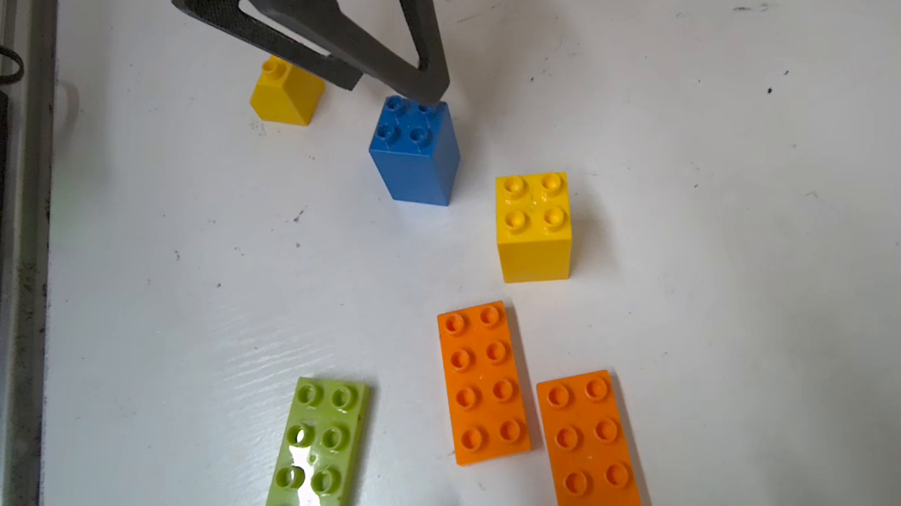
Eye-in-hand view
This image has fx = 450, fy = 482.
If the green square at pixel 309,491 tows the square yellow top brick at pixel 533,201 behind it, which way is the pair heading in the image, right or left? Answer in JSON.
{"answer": "left"}
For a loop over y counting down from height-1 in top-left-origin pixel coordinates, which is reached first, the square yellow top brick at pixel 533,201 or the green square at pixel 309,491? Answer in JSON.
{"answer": "the green square"}
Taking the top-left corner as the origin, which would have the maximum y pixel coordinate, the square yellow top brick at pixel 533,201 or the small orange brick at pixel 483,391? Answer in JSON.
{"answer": "the small orange brick"}
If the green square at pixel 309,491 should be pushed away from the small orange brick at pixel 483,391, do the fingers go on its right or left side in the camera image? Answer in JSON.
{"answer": "right"}
